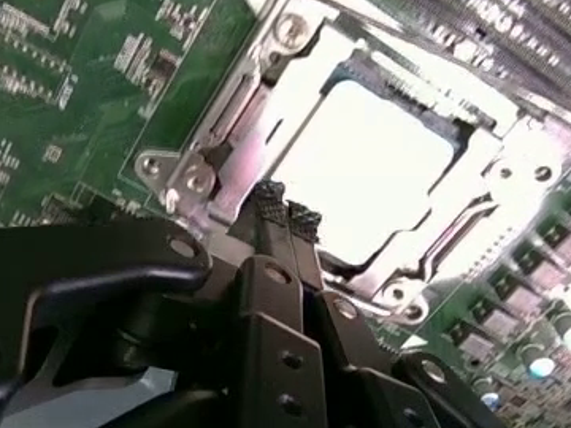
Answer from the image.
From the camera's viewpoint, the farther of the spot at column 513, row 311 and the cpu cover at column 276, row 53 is the spot at column 513, row 311.
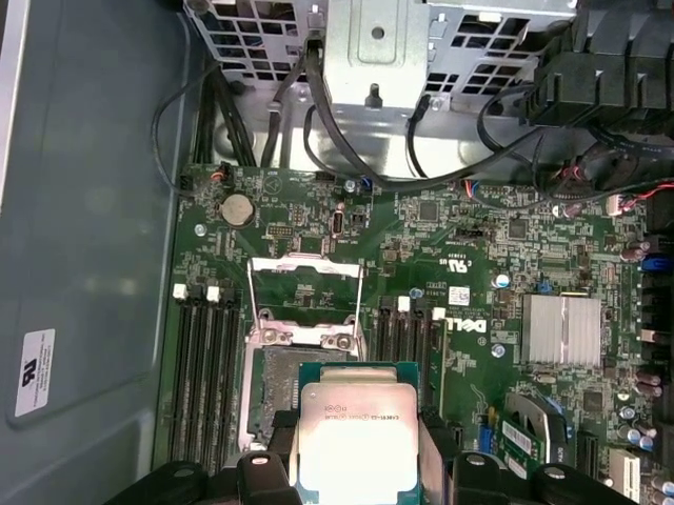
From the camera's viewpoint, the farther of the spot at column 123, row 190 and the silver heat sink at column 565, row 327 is the silver heat sink at column 565, row 327.
